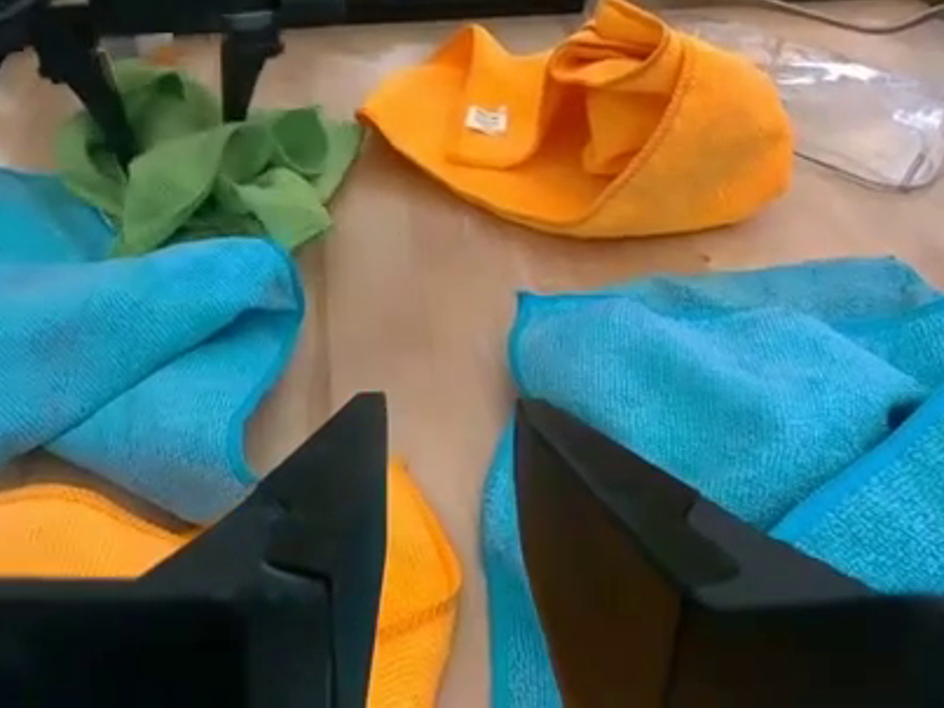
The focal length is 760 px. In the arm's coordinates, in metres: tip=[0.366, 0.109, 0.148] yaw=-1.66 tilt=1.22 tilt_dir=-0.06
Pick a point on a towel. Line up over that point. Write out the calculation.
Towel: at (226, 169)
Where the gripper would land: below the image
Error right in the image: about -0.093 m
Error up in the image: about 0.228 m
Image right, in the arm's axes = (cos(yaw), sin(yaw)) = (cos(-1.66), sin(-1.66)) = (-0.089, -0.996)
Image up, in the arm's axes = (-sin(yaw), cos(yaw)) = (0.996, -0.089)
Move = error right * image right + error up * image up = -0.093 * (-0.089, -0.996) + 0.228 * (0.996, -0.089) = (0.235, 0.072) m
New position = tip + move = (0.366, 0.109) + (0.235, 0.072) = (0.601, 0.181) m
Length of the move = sqrt(0.235^2 + 0.072^2) = 0.246 m
Lined up already (within 0.02 m)? 0.246 >= 0.02, so no
